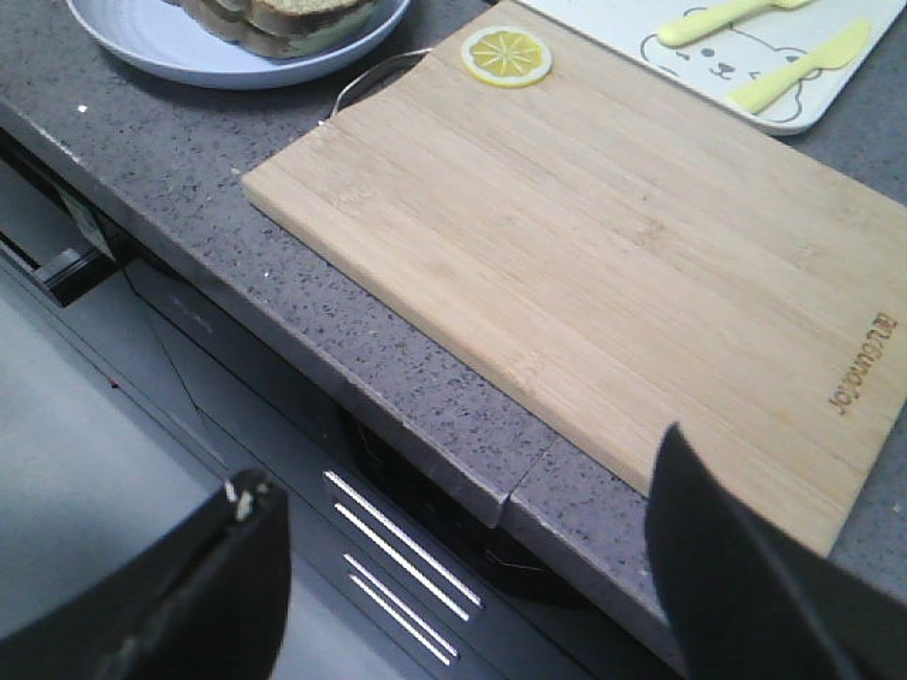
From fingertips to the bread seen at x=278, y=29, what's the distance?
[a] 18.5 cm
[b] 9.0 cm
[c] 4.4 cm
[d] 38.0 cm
[d]
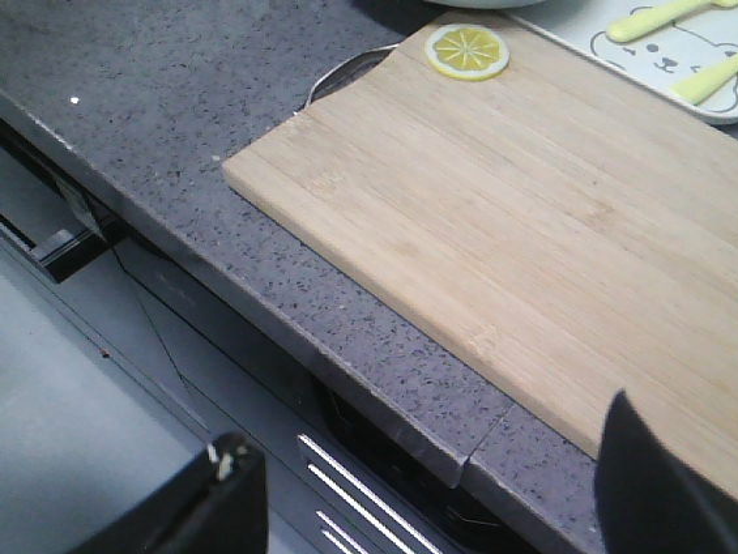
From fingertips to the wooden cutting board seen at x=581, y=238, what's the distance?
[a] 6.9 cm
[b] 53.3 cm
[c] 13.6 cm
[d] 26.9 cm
[d]
